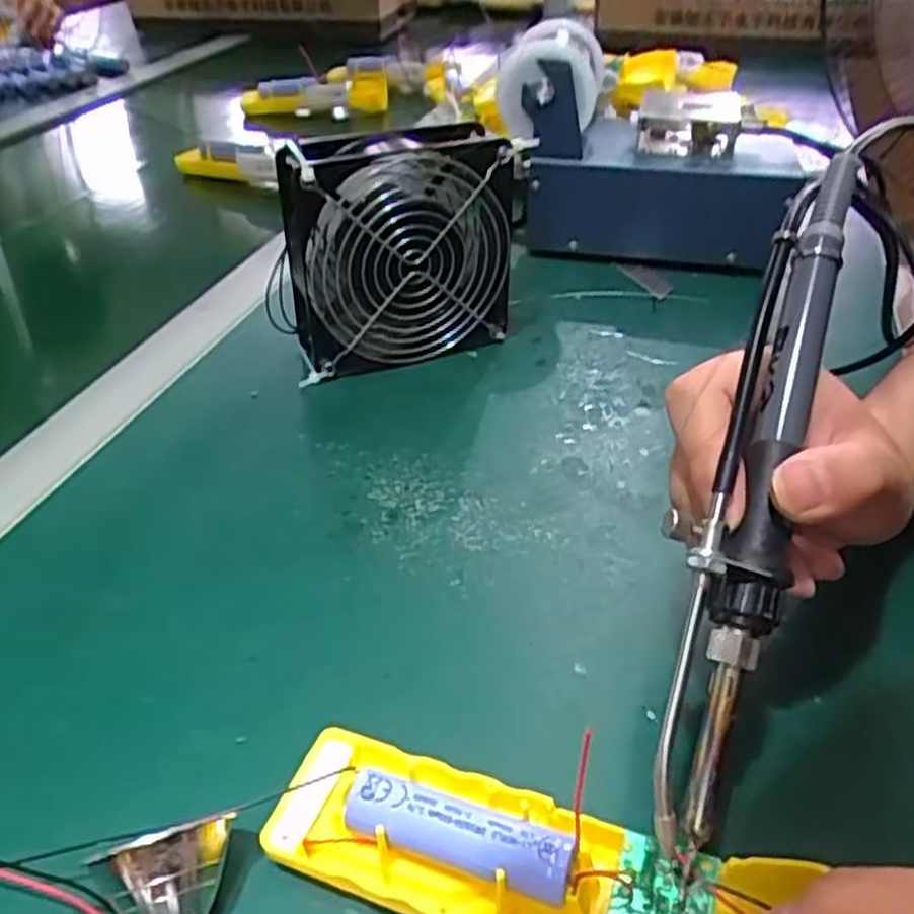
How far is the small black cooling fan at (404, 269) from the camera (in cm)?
45.2
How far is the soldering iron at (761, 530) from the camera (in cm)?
22.2
